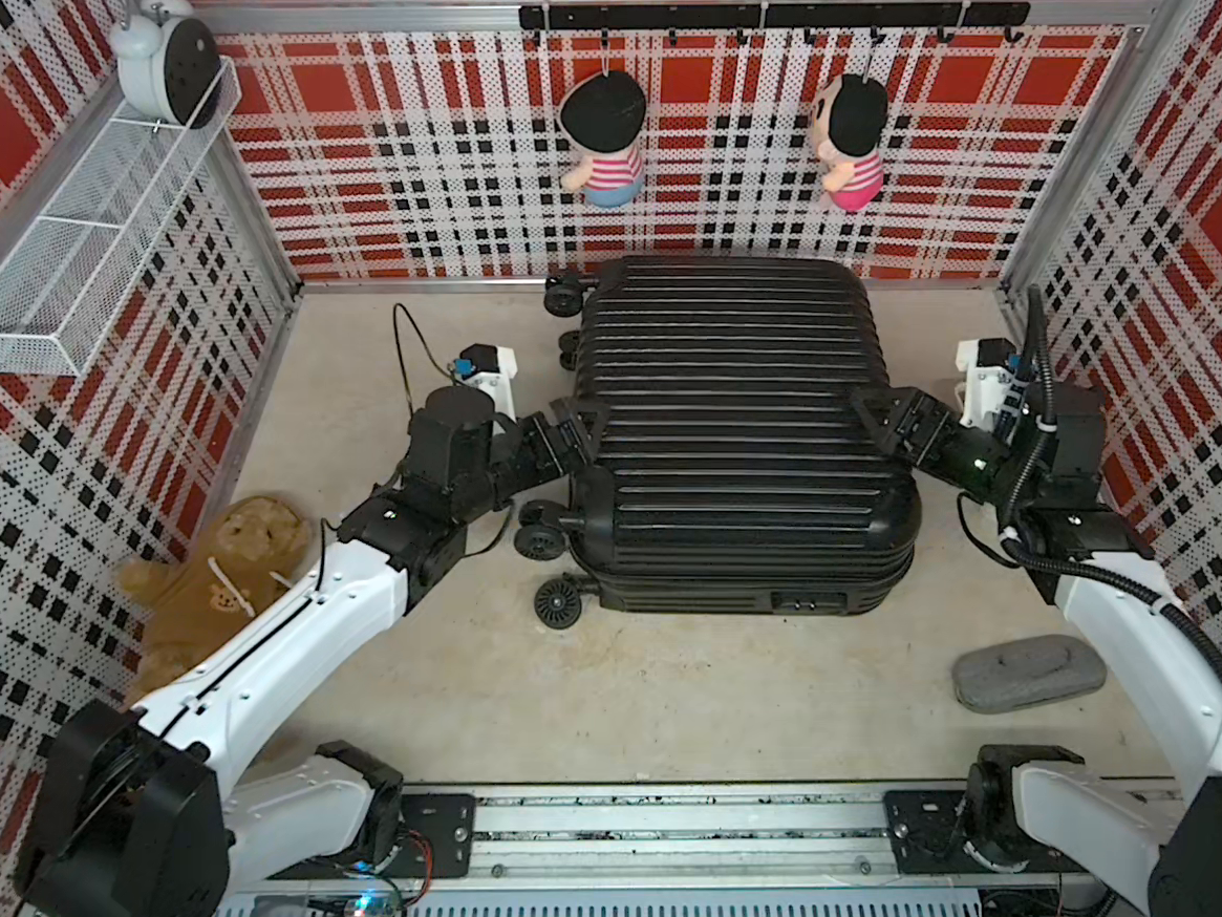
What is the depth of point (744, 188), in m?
1.172
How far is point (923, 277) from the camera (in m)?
1.273
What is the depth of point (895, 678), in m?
0.851
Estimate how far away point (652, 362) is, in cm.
85.8
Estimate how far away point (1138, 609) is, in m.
0.522
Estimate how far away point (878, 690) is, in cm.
84.4
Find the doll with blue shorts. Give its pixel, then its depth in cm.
(602, 112), 94.1 cm
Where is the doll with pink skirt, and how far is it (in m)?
(851, 111), 0.975 m
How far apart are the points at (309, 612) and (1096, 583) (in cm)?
54.5
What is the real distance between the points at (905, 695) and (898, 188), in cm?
71.1
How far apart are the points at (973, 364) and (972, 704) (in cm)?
36.5
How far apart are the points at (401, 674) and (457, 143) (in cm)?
69.8
